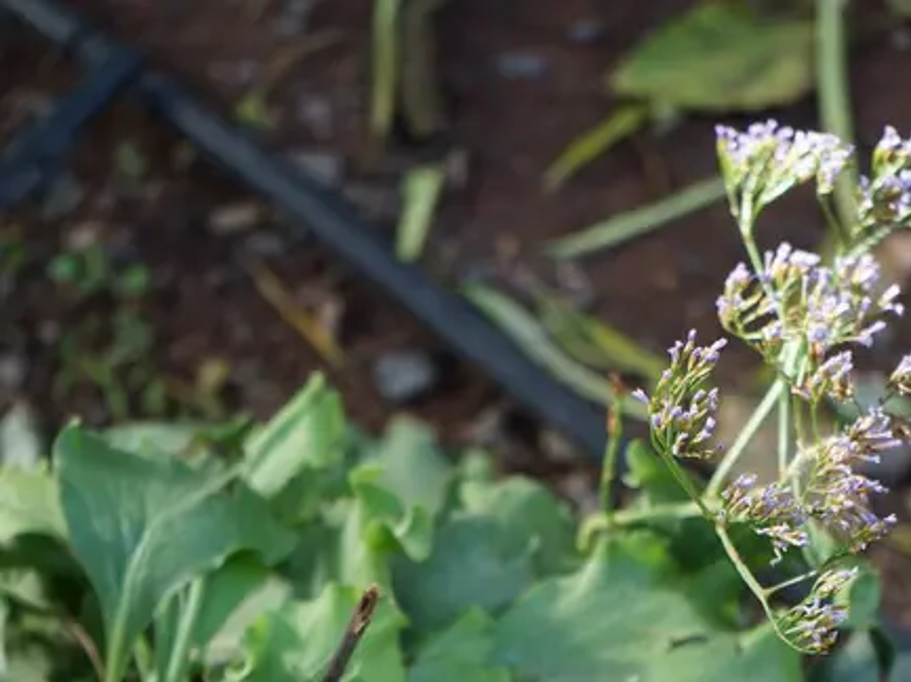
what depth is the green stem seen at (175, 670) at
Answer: Approx. 74.9 cm
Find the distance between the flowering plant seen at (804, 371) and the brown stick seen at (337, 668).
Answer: Approx. 15.2 cm
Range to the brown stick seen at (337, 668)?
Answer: Approx. 68.1 cm
